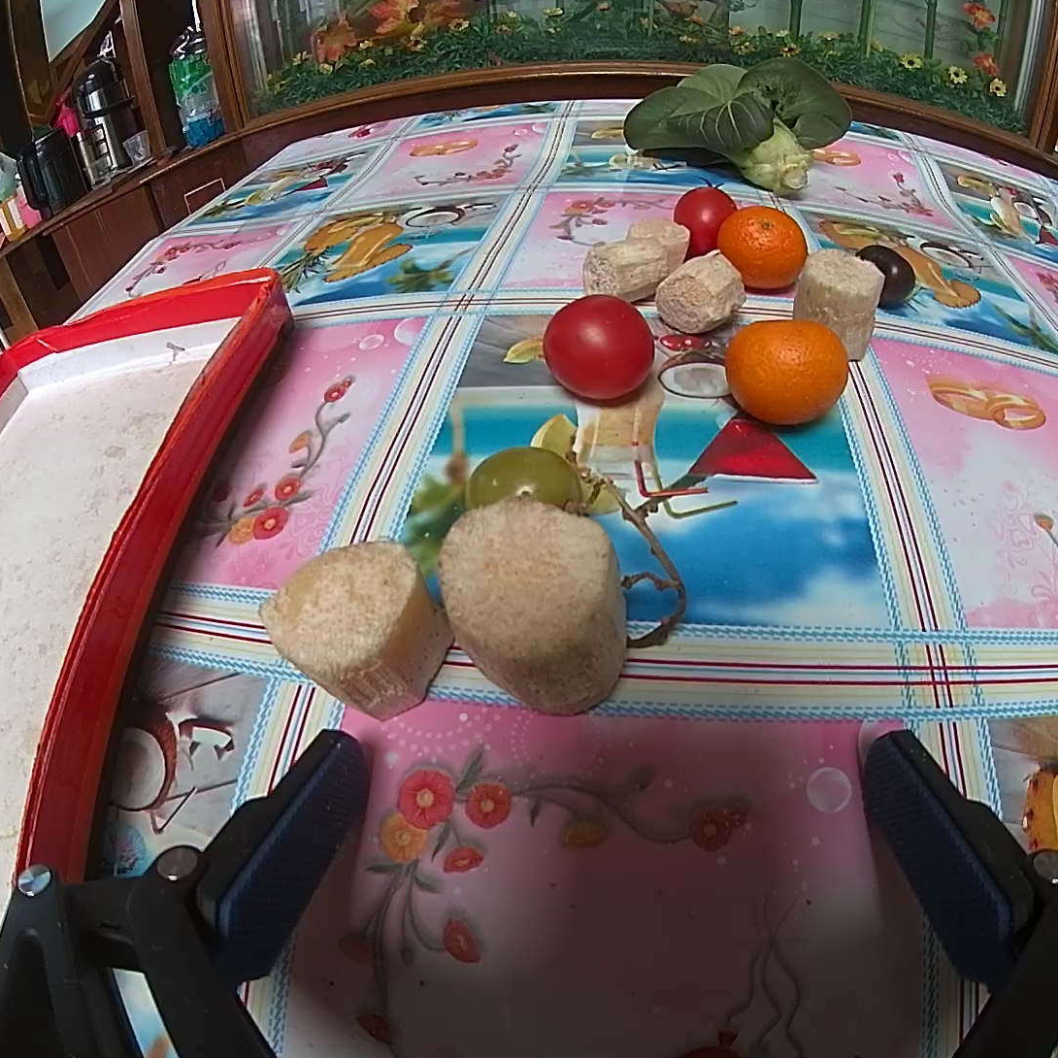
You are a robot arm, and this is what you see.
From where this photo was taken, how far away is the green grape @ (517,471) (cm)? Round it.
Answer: It's roughly 12 cm from the lens.
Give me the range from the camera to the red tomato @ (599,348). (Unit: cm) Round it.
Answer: The red tomato @ (599,348) sits about 16 cm away.
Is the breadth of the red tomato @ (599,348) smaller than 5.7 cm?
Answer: yes
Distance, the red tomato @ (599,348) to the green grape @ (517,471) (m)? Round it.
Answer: It comes to 0.05 m.
